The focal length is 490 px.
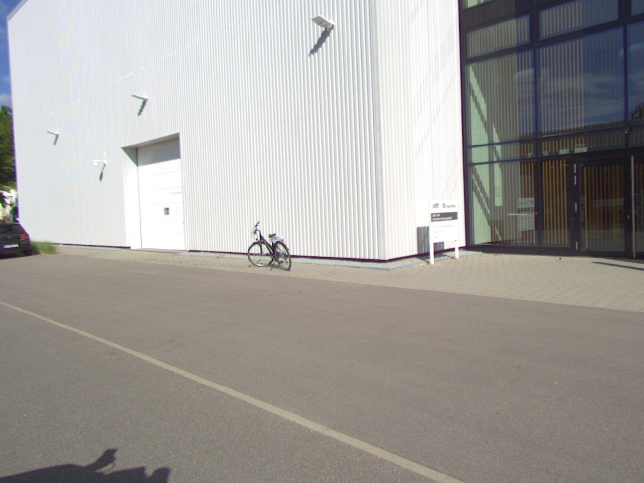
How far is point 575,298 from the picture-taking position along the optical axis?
7.21 meters

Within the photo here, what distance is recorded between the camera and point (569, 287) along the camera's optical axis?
798 centimetres

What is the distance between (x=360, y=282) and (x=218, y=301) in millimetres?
2745

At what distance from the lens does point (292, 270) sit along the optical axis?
39.6 ft

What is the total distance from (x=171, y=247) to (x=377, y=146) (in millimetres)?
11787

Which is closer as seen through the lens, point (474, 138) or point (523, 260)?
point (523, 260)

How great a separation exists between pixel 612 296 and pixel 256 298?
562 centimetres

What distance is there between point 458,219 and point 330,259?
136 inches

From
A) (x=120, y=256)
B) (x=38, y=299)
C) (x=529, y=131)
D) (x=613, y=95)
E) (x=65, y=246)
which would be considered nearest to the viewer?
(x=38, y=299)

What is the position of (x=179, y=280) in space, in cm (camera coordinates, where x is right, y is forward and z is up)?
(-330, 1171, -87)

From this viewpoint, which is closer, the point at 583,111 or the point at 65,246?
the point at 583,111

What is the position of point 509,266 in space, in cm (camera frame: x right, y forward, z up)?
(414, 1078, -54)

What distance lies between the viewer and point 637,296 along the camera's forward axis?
705 centimetres

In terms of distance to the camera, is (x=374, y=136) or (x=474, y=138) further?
(x=474, y=138)

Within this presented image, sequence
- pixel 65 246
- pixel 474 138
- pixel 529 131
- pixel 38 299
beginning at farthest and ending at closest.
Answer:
pixel 65 246, pixel 474 138, pixel 529 131, pixel 38 299

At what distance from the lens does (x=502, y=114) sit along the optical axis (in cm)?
1329

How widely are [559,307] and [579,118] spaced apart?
23.6 feet

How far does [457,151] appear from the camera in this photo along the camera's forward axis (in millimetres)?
13984

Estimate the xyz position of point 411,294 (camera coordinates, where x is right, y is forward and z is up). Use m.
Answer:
(1.49, 8.18, -0.85)

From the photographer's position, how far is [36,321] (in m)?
8.02

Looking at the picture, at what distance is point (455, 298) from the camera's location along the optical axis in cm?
764

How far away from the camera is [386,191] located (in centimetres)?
1162

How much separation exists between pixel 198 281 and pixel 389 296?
496cm
